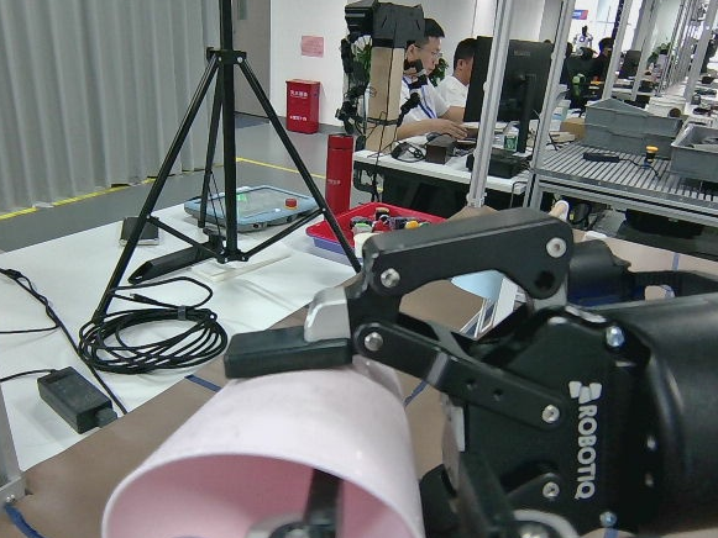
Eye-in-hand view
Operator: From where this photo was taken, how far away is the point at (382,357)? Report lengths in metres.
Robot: 0.166 m
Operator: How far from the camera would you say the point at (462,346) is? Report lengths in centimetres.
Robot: 18.7 cm
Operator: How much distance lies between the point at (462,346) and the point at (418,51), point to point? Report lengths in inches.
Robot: 94.6 in
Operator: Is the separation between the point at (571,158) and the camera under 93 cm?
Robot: no
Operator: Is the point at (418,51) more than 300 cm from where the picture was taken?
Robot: no
